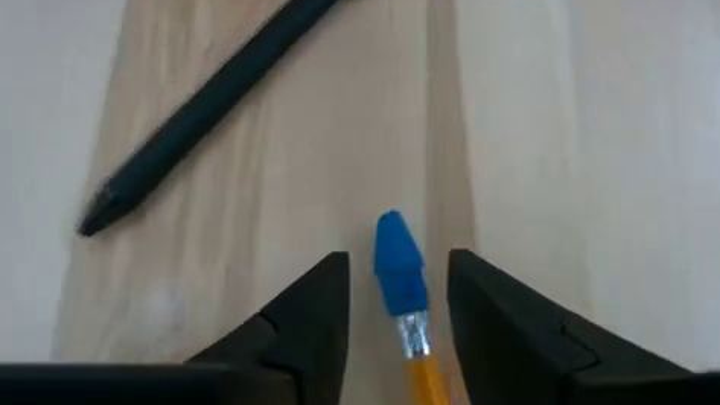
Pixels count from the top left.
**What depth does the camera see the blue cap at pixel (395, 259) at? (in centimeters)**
Relative to the camera, the blue cap at pixel (395, 259) sits at a depth of 11.7 cm.

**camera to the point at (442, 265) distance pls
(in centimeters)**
From the look of it, the point at (442, 265) is 12.9 cm from the camera.

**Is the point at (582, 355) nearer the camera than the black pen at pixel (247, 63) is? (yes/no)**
Yes

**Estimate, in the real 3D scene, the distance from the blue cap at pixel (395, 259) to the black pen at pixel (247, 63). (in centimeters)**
Straight-line distance, the blue cap at pixel (395, 259) to the black pen at pixel (247, 63): 6.7 cm.

